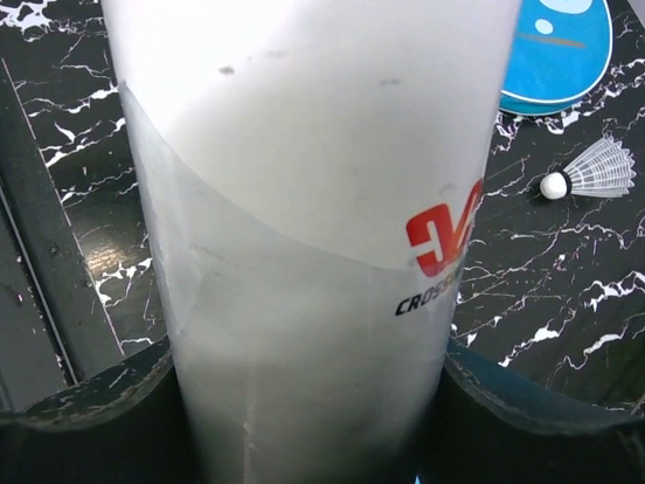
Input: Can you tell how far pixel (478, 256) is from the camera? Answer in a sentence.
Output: From the viewpoint of this photo, pixel (478, 256) is 0.451 m away.
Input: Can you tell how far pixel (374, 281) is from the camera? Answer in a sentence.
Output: From the viewpoint of this photo, pixel (374, 281) is 0.063 m away.
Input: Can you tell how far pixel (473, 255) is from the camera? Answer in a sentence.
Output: From the viewpoint of this photo, pixel (473, 255) is 0.450 m away.
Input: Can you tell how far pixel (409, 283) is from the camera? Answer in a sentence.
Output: From the viewpoint of this photo, pixel (409, 283) is 0.065 m away.
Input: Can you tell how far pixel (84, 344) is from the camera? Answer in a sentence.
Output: From the viewpoint of this photo, pixel (84, 344) is 0.359 m away.
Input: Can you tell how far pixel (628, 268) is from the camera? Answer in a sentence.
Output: From the viewpoint of this photo, pixel (628, 268) is 0.487 m away.
